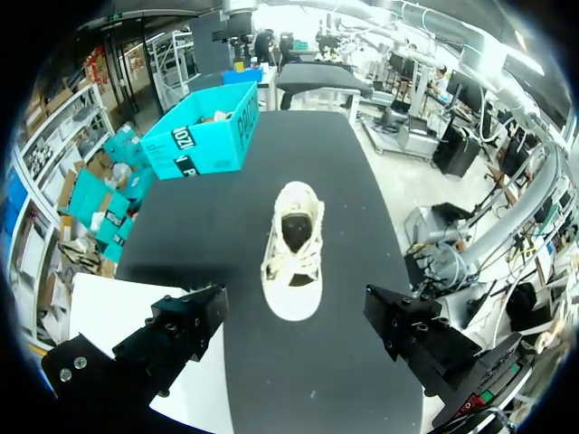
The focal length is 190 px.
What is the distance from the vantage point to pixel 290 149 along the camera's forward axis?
1.816 feet

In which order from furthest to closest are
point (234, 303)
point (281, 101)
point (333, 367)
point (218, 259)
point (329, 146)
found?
point (281, 101) > point (329, 146) > point (218, 259) > point (234, 303) > point (333, 367)

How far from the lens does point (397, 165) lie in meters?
1.75

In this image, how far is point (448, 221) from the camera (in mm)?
928

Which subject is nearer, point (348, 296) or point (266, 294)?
point (266, 294)

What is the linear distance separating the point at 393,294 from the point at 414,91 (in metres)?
2.84

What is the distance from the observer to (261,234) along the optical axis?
384mm

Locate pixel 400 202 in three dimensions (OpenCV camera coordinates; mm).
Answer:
(888, -176, 1441)

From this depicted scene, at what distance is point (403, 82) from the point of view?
218.7 centimetres

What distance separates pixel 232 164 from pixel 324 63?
2787 millimetres

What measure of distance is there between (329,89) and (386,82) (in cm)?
271.0

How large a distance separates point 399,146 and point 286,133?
174.1cm

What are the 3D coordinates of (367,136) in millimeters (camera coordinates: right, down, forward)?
(871, -1033, 2019)

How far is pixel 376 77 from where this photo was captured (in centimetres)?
280.2

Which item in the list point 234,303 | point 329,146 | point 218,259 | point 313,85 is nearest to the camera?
point 234,303

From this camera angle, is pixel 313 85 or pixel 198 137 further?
pixel 313 85

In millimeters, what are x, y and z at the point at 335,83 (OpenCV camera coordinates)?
(301, -1052, 1142)

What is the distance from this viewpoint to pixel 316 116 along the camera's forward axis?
71.3 centimetres

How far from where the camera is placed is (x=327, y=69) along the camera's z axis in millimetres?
1592

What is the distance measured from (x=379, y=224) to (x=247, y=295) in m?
0.32

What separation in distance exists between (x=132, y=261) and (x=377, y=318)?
495mm

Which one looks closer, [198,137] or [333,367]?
[333,367]

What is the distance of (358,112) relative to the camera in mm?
2395
